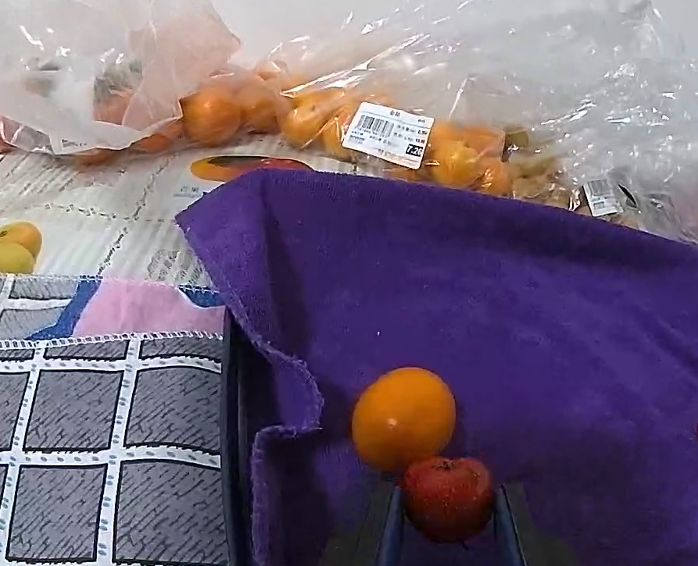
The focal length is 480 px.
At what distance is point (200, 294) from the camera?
0.204m

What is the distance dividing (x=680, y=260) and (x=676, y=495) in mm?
189

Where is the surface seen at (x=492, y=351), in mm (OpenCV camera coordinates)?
(62, 29, 201)

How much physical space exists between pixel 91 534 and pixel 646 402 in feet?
0.771

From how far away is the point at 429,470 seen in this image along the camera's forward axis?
0.110 m

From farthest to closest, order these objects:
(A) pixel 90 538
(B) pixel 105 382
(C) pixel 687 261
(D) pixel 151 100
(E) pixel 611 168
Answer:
(E) pixel 611 168 > (C) pixel 687 261 > (D) pixel 151 100 > (B) pixel 105 382 > (A) pixel 90 538

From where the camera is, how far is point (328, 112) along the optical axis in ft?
1.069

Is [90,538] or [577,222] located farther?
[577,222]

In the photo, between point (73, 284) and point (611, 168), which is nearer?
point (73, 284)

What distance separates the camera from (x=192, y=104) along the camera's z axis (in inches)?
12.01

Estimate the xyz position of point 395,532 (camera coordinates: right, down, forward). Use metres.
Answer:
(0.008, 0.052, 0.090)

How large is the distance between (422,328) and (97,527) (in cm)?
14.9

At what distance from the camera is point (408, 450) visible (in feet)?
0.440

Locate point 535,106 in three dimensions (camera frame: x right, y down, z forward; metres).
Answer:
(0.131, -0.139, 0.327)

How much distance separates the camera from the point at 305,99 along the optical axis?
0.331m

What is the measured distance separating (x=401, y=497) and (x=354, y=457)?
4.9 cm

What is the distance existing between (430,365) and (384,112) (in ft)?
0.653

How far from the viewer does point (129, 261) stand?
21.3 cm

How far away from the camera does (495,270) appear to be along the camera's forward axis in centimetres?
24.9

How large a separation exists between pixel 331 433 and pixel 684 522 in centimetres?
14.8

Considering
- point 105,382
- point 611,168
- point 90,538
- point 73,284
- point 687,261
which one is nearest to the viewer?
point 90,538

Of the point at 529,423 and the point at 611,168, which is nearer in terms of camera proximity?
the point at 529,423

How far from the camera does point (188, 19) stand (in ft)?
0.800
